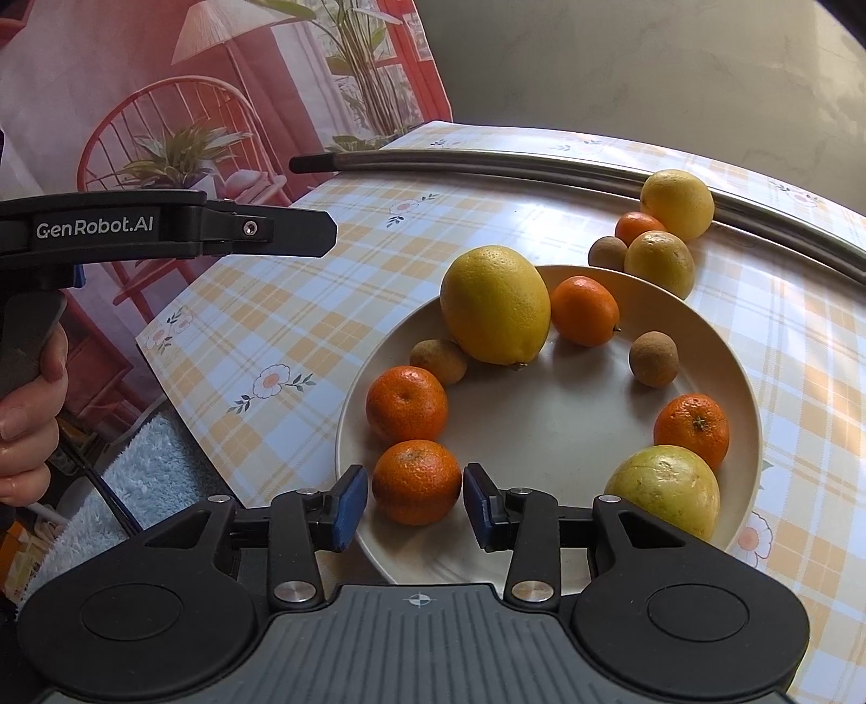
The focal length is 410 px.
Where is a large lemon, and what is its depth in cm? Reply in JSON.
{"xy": [494, 299], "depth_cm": 18.5}
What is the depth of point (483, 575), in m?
0.148
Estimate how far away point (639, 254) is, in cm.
20.1
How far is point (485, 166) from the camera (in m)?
0.379
